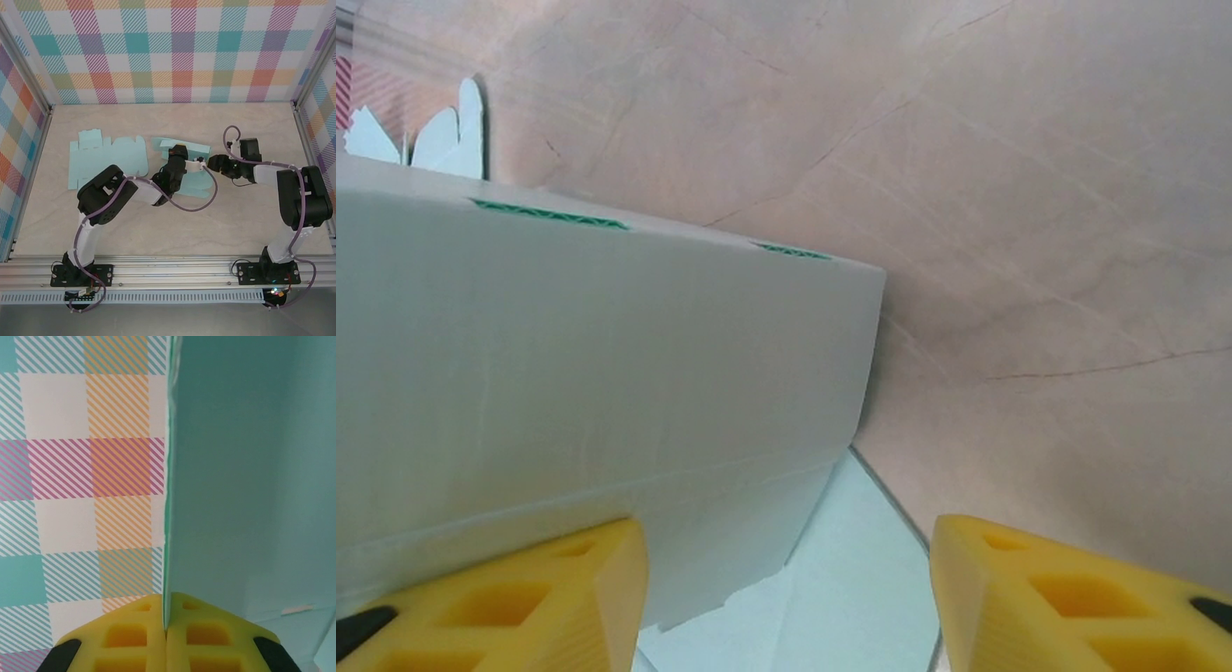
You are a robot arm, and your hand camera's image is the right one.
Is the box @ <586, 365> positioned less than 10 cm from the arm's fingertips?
Yes.
